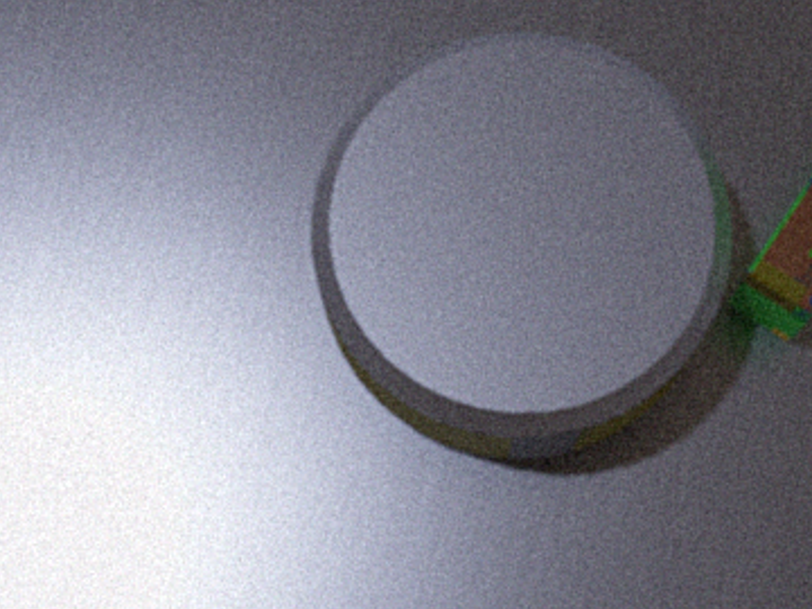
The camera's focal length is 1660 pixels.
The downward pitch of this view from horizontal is 75°.
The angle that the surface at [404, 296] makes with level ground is 0°.
